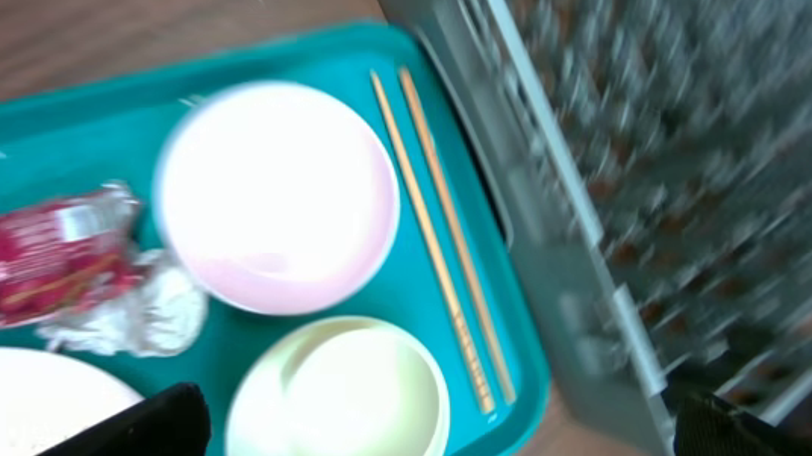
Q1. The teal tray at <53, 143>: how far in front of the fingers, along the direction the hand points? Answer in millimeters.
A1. 181 mm

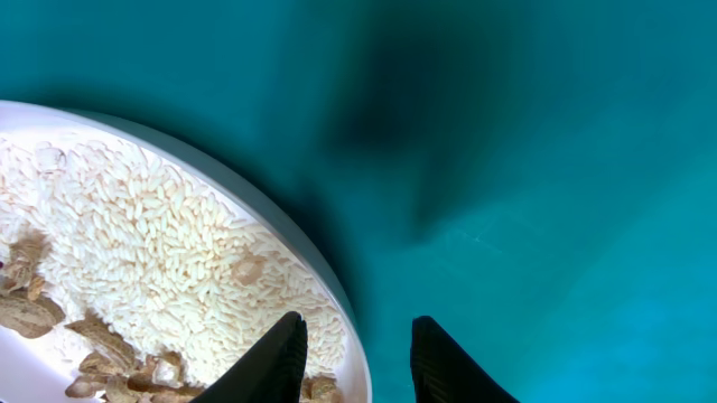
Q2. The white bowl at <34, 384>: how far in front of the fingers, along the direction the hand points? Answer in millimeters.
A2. 43 mm

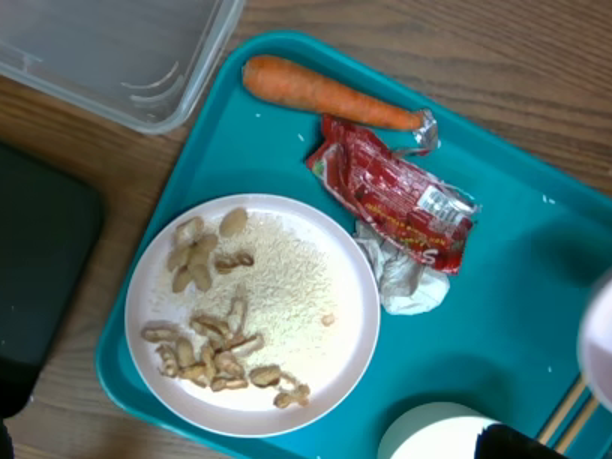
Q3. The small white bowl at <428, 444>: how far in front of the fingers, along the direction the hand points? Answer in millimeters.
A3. 221 mm

